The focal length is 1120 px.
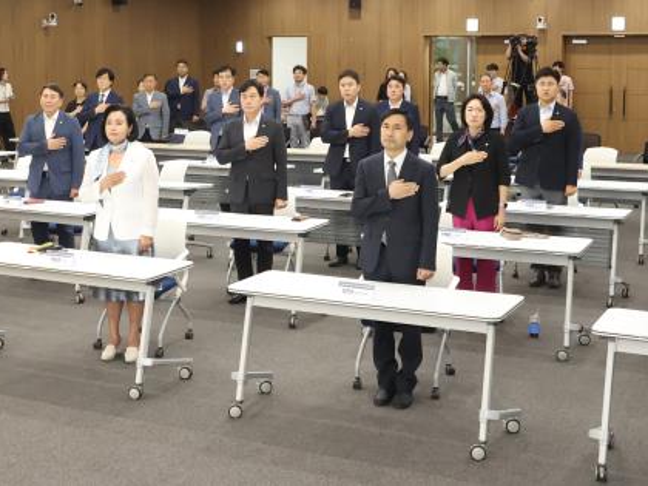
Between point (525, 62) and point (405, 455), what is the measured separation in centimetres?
1328

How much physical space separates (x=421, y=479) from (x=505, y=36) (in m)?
16.1

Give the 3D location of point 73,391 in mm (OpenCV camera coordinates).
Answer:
(-1254, 741, 5549)

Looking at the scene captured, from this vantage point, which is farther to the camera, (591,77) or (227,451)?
(591,77)

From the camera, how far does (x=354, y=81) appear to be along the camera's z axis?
898cm

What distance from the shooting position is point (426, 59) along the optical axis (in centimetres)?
2012

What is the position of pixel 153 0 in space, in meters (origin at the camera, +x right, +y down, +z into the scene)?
(-3.19, -4.53, 20.81)

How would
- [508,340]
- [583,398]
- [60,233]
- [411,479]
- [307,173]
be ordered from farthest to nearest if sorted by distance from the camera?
[307,173] > [60,233] > [508,340] > [583,398] > [411,479]

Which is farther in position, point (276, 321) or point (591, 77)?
point (591, 77)

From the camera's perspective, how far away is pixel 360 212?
5280 millimetres

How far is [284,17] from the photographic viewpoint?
21159mm

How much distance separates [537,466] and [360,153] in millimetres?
4866

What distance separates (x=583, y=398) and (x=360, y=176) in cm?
154

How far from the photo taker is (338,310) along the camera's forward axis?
4.76 meters

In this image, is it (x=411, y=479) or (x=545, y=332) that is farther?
(x=545, y=332)

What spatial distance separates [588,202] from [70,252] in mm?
5681

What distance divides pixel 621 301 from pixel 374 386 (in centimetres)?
293

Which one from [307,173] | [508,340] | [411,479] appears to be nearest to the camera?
[411,479]

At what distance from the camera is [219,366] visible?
604 cm

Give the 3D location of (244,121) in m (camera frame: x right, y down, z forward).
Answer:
(-0.54, -0.83, 7.61)

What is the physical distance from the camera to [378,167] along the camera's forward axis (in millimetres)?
5299

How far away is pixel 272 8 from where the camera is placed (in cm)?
2123

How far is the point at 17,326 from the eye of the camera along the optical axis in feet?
22.7
